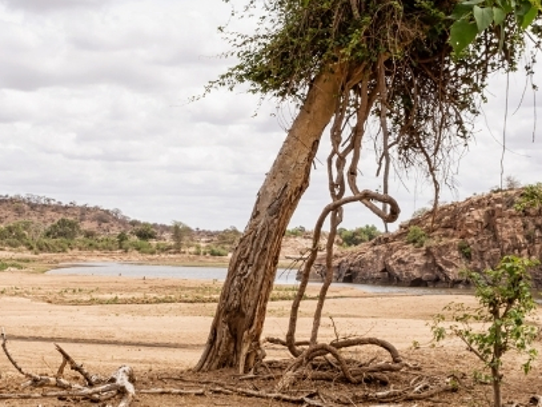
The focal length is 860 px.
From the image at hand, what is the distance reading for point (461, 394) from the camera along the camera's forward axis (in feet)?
31.4

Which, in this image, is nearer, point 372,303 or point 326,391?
point 326,391

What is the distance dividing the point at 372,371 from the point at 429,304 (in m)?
17.0

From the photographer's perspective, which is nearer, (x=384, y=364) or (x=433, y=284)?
(x=384, y=364)

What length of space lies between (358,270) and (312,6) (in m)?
45.1

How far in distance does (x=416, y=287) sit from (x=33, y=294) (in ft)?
87.2

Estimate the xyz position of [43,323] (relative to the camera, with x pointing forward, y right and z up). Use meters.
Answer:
(17.38, -4.53, -2.37)

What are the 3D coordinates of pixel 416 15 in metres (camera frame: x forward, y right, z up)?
(10.18, 1.73, 2.24)

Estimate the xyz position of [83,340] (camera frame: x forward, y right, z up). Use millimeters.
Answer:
(15202, -3262, -2367)

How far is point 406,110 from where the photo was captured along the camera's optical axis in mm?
11710

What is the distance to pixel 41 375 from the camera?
9.52m

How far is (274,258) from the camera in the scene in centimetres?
1062

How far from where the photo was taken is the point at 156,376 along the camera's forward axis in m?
10.1

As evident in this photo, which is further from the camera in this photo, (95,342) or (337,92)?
(95,342)

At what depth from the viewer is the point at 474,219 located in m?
46.2

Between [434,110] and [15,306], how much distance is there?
1352 centimetres

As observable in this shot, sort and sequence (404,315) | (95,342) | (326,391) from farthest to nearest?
(404,315) > (95,342) > (326,391)

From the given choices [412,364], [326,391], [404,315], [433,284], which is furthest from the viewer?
[433,284]

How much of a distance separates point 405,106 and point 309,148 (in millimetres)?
1829

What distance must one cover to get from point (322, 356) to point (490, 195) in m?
37.0

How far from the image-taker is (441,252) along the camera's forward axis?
160 ft

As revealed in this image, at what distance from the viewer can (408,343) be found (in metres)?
15.8

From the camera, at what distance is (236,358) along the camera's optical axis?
34.6 ft
